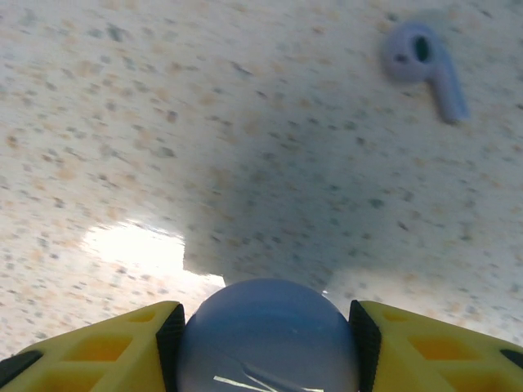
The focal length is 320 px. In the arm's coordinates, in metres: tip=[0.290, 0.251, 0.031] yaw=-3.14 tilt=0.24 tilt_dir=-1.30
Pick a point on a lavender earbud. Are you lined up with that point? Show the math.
Lavender earbud: pixel (417, 57)
Spot straight below the gripper: (267, 318)
Offset right in the picture ≈ 0.037 m
Offset up in the picture ≈ 0.071 m
Picture right, in the arm's axes = (cos(yaw), sin(yaw)) = (cos(-3.14), sin(-3.14)) = (-1.000, -0.002)
Picture up, in the arm's axes = (-sin(yaw), cos(yaw)) = (0.002, -1.000)
Move = offset right × picture right + offset up × picture up = 0.037 × (-1.000, -0.002) + 0.071 × (0.002, -1.000) = (-0.037, -0.071) m
Target = tip + move = (0.290, 0.251) + (-0.037, -0.071) = (0.253, 0.180) m
Distance to move = √((-0.037)² + (-0.071)²) = 0.080 m
Lined up (within 0.02 m)? 0.080 ≥ 0.02, so no
